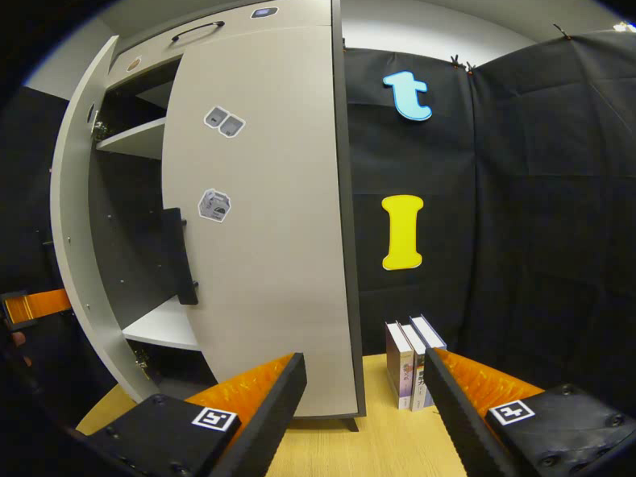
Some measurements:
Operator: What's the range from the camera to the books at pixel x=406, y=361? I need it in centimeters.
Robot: 46.8 centimeters
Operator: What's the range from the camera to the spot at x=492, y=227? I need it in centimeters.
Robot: 87.5 centimeters
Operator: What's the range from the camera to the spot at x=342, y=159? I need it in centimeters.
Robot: 31.4 centimeters
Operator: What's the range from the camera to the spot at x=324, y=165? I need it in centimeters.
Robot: 31.6 centimeters
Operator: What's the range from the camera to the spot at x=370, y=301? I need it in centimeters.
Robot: 99.4 centimeters
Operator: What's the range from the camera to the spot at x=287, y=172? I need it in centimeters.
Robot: 31.8 centimeters
